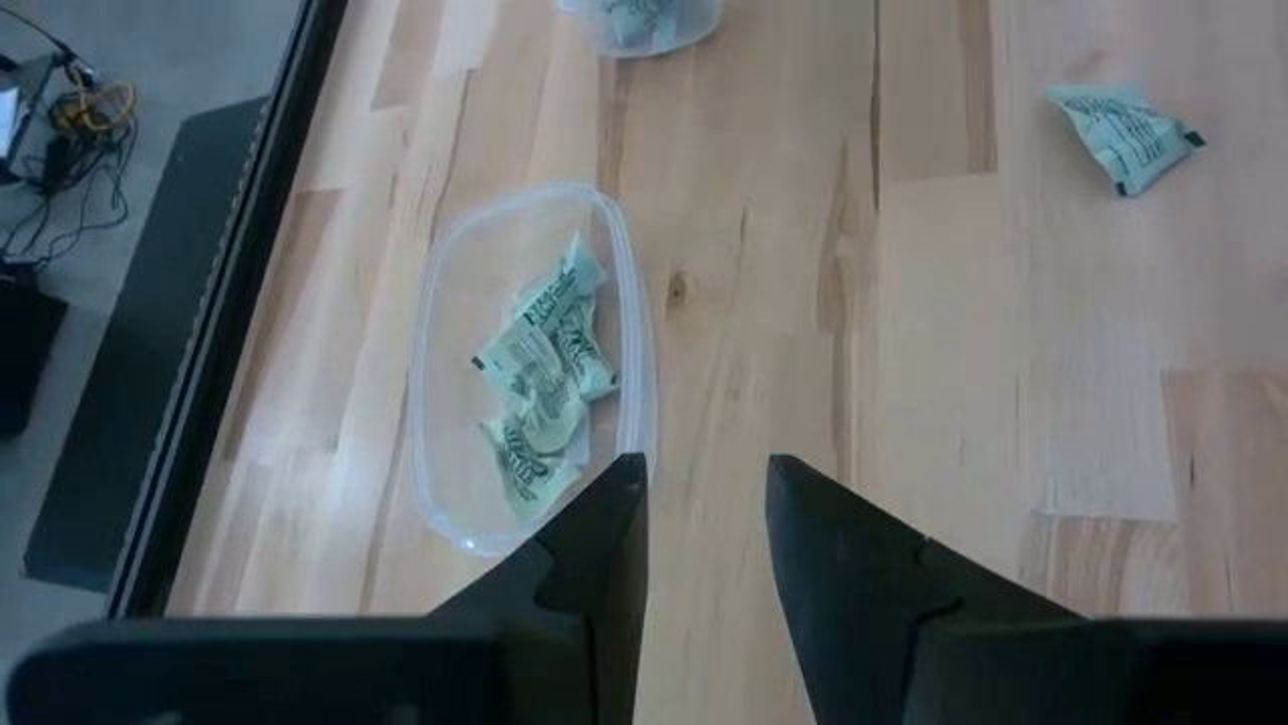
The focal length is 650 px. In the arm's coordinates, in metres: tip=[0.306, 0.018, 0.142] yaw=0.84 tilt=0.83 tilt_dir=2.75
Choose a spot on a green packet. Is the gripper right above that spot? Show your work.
Green packet: pixel (538, 474)
Spot straight below the gripper: (818, 575)
Gap right in the image ≈ -0.107 m
Gap up in the image ≈ 0.043 m
Image right, in the arm's axes = (cos(yaw), sin(yaw)) = (cos(0.84), sin(0.84)) = (0.667, 0.745)
Image up, in the arm's axes = (-sin(yaw), cos(yaw)) = (-0.745, 0.667)
Move = gap right · image right + gap up · image up = -0.107 · (0.667, 0.745) + 0.043 · (-0.745, 0.667) = (-0.103, -0.051) m
Goal = tip + move = (0.306, 0.018) + (-0.103, -0.051) = (0.203, -0.033) m
Length of the move = √((-0.103)² + (-0.051)²) = 0.115 m
Lined up (within 0.02 m)? 0.115 ≥ 0.02, so no
